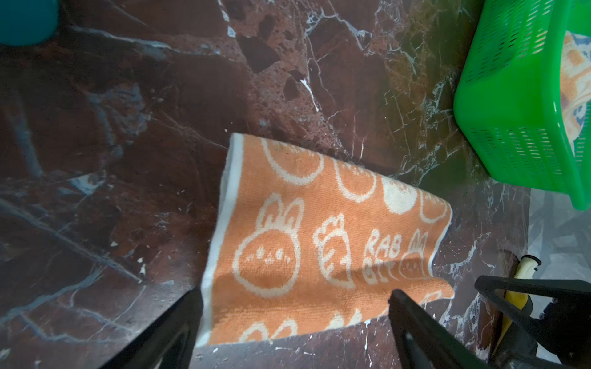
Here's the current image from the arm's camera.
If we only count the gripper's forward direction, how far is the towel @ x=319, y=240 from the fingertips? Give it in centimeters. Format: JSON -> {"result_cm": 6.6}
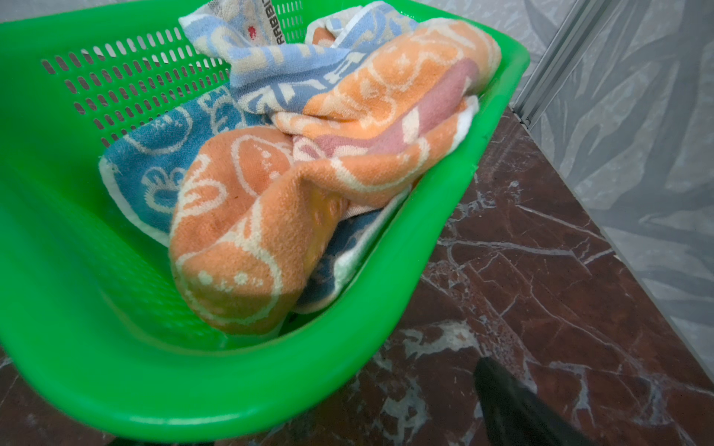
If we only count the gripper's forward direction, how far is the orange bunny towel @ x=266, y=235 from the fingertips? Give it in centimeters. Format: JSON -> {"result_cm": 3.9}
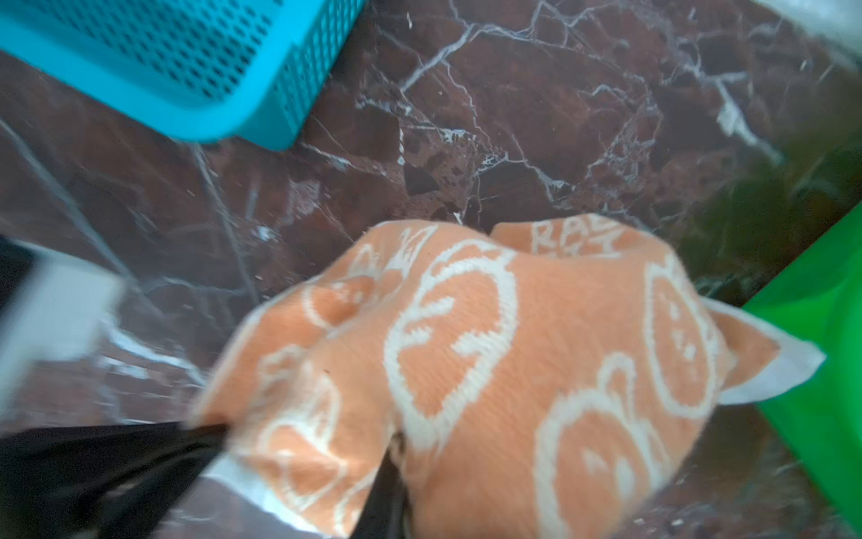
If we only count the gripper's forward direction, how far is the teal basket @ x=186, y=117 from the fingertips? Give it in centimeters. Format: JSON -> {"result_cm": 9.1}
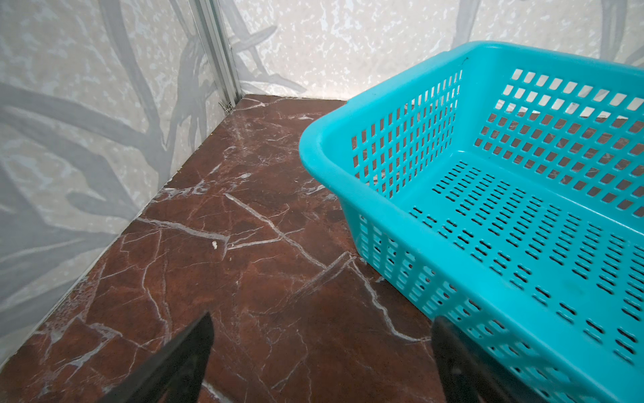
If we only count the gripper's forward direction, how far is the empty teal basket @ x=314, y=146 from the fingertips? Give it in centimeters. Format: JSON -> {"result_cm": 6.6}
